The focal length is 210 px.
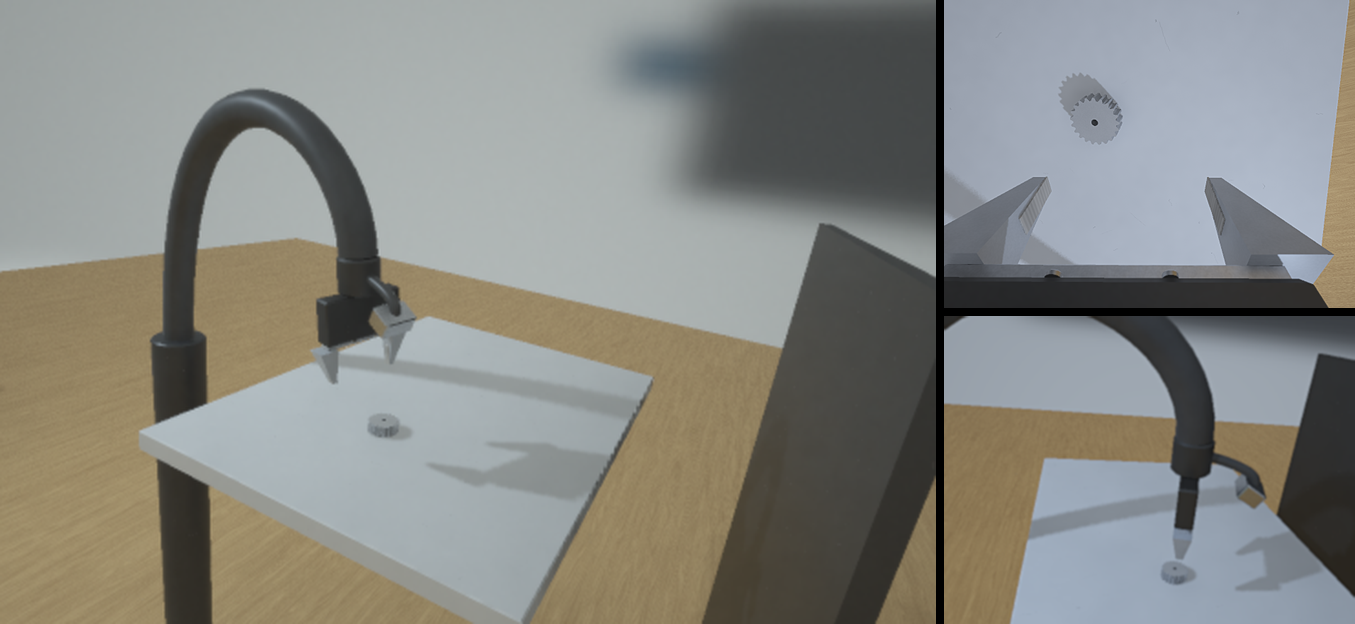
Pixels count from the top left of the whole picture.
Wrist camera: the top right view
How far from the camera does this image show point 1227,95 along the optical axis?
185 millimetres

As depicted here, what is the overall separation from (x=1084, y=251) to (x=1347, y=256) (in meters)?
1.961

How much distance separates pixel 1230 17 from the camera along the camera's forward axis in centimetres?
15.6

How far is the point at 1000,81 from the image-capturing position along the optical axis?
194 millimetres

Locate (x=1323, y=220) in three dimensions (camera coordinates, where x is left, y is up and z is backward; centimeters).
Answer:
(-19.5, -7.5, -24.6)

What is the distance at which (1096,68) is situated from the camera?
18.2cm

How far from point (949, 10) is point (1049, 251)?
299 millimetres

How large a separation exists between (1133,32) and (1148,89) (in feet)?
0.150

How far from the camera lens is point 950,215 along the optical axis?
0.968 feet

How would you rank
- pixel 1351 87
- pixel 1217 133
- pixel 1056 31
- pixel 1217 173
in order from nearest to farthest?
pixel 1056 31 → pixel 1217 133 → pixel 1217 173 → pixel 1351 87

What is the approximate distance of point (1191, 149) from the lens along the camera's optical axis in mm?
214

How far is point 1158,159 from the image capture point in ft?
0.730

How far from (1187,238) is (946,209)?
327mm

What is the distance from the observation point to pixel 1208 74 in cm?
17.7

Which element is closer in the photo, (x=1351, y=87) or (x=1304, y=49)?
(x=1304, y=49)

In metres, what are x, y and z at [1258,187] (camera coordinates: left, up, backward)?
(-0.115, -0.036, -0.231)
